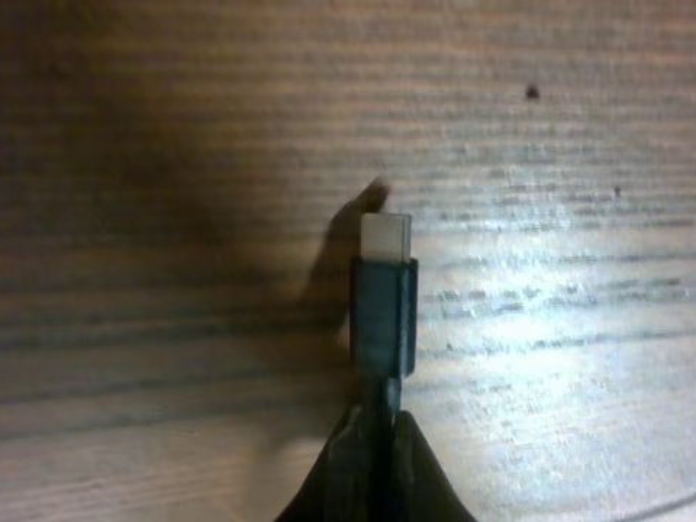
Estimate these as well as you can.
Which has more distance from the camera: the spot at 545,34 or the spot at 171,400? It's the spot at 171,400.
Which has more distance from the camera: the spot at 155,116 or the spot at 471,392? It's the spot at 471,392.
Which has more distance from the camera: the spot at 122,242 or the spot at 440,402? It's the spot at 440,402.
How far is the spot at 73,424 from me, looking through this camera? 87 millimeters.
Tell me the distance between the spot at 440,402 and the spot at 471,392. It comes to 7 millimeters.
